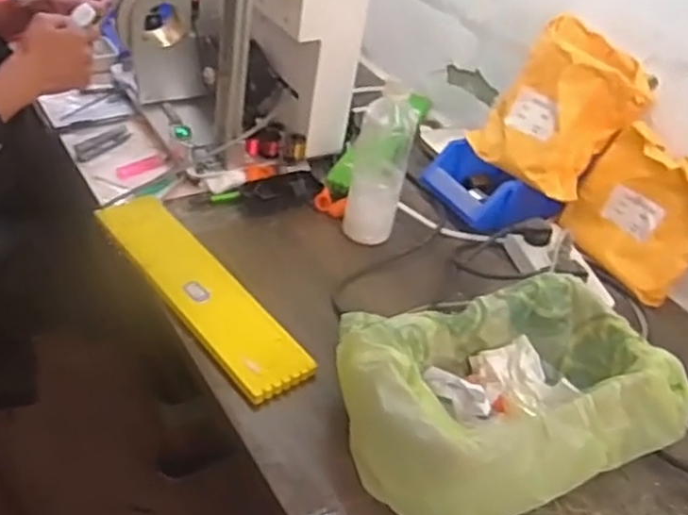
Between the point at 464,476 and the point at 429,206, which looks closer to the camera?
the point at 464,476

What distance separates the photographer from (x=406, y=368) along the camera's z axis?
2.068 ft

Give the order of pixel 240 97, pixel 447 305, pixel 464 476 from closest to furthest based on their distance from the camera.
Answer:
pixel 464 476 → pixel 447 305 → pixel 240 97

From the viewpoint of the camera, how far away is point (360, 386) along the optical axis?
0.620 meters

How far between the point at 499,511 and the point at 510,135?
0.518 m

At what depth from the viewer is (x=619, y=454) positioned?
25.99 inches

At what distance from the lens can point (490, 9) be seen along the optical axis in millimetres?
1096

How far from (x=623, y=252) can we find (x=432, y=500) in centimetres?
48.0

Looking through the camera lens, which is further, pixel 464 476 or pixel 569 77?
pixel 569 77

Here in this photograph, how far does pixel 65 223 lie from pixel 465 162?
2.393ft

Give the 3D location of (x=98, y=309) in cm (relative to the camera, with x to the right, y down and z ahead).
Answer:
(-46.3, 10.0, 130.1)

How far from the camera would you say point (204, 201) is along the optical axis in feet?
3.062

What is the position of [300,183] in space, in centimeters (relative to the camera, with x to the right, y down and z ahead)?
(-6.1, -9.5, 94.4)

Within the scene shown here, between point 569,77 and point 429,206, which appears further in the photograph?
point 429,206

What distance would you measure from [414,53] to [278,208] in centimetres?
45.9

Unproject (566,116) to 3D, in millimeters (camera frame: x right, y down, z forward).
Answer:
(265, -167, 903)

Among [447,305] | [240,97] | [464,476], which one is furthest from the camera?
[240,97]

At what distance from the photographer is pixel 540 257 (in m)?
0.902

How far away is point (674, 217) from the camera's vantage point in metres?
0.858

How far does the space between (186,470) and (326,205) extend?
621mm

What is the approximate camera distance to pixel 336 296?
0.832 metres

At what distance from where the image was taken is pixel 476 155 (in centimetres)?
100.8

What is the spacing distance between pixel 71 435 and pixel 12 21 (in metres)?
0.702
